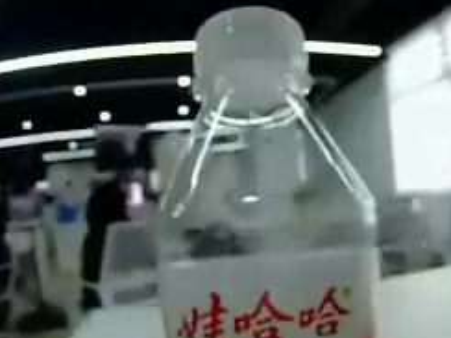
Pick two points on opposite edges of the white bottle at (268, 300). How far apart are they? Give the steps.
Actual size ≈ 4.6 cm
Edge pixels: (162, 306), (374, 296)
Apparent size = √((374 - 162)² + (306 - 296)²) = 212 px
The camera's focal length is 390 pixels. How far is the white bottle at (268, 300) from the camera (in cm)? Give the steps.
Depth = focal length × actual size / apparent size = 390 × 4.6 / 212 = 8.5 cm
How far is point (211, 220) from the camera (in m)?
0.081
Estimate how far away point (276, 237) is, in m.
0.079
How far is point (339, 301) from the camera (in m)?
0.078
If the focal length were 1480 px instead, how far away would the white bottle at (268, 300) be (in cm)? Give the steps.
Depth = focal length × actual size / apparent size = 1480 × 4.6 / 212 = 32.1 cm
